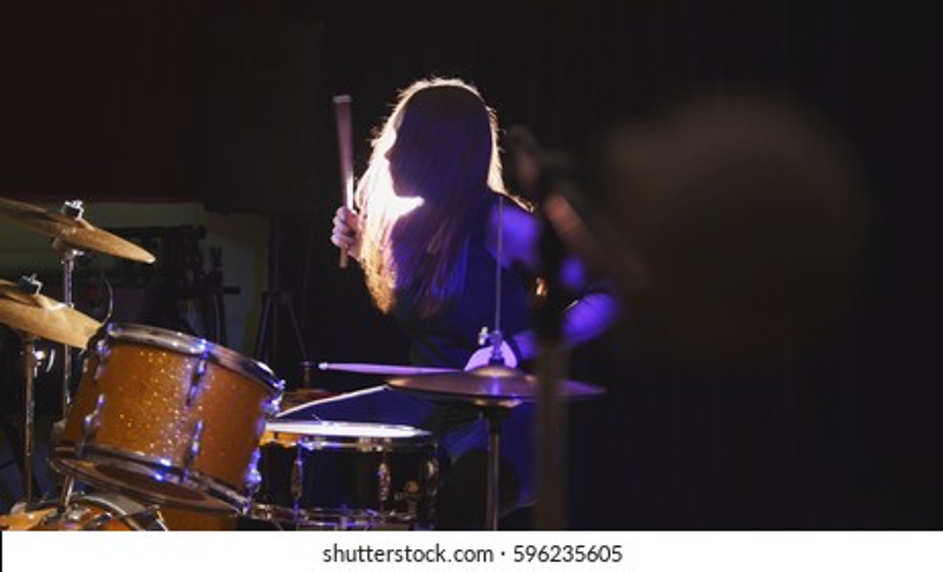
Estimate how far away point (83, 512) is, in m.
3.078
